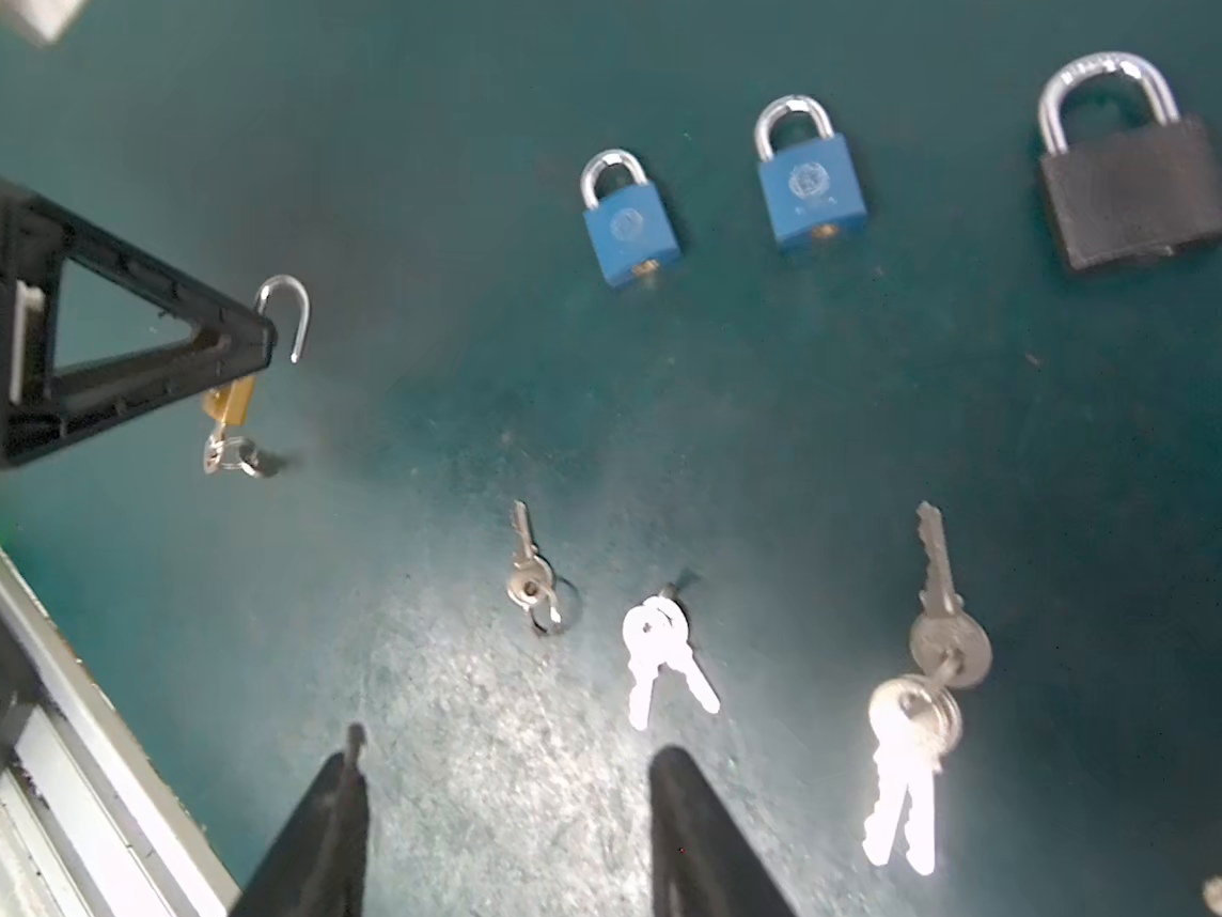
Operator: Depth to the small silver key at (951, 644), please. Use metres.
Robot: approx. 0.173 metres
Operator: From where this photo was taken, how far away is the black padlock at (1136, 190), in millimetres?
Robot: approx. 167 millimetres
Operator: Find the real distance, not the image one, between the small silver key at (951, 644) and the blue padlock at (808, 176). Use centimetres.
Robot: approx. 11.9 centimetres
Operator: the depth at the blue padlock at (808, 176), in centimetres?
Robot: approx. 20.4 centimetres
